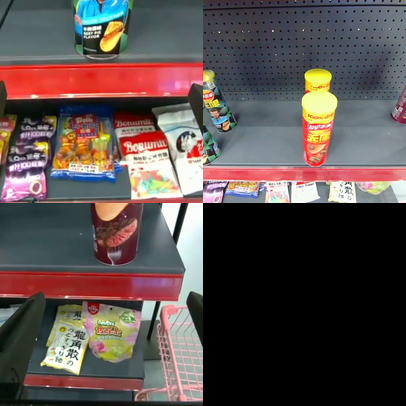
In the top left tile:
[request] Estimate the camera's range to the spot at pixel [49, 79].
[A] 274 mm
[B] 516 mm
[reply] [A] 274 mm
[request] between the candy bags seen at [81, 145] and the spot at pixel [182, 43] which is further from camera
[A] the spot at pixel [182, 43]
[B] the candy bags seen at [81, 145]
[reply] [B] the candy bags seen at [81, 145]
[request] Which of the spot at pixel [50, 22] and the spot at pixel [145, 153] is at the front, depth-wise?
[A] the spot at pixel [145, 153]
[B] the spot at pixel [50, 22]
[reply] [B] the spot at pixel [50, 22]
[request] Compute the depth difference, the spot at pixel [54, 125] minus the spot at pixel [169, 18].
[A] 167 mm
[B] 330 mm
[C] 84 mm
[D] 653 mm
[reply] [B] 330 mm
